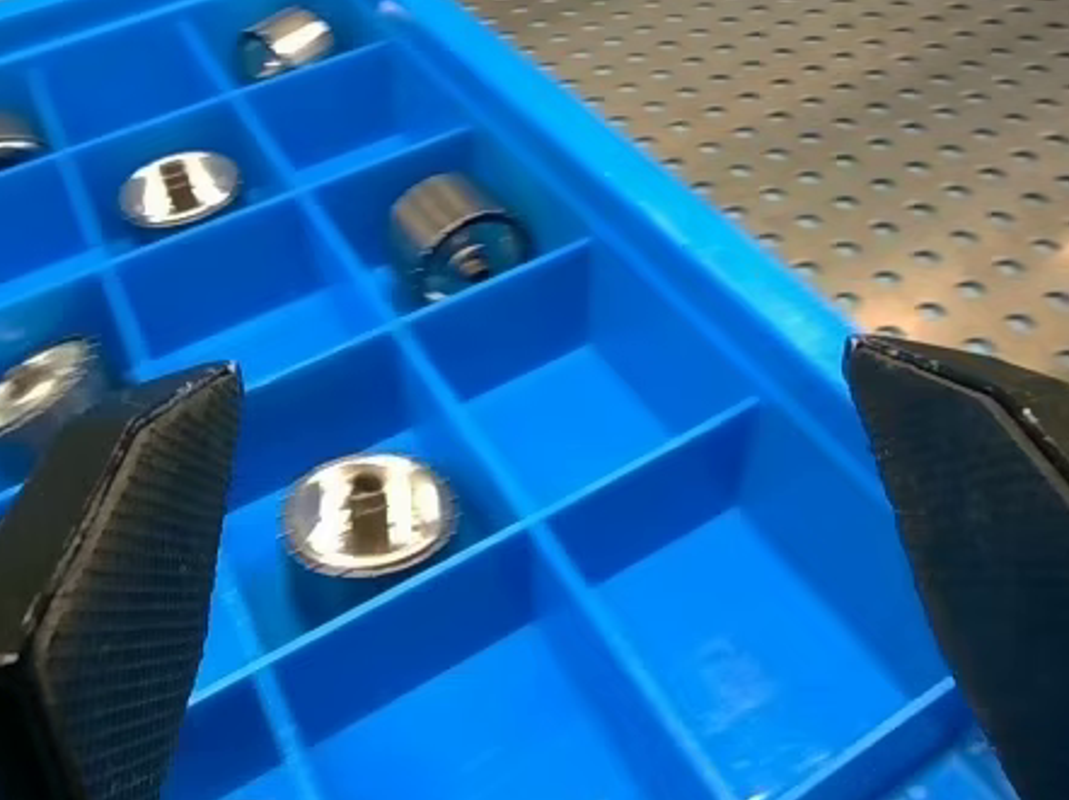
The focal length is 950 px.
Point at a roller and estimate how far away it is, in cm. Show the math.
Pixel: (368, 513)
Opposite edges: (291, 558), (444, 481)
Size in pixels = √((444 - 291)² + (558 - 481)²) = 171 px
True size ≈ 3.3 cm
Distance = focal length × true size / size in pixels = 950 × 3.3 / 171 = 18.3 cm
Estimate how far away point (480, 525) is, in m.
0.194
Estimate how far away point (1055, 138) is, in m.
0.306
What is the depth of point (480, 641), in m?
0.186
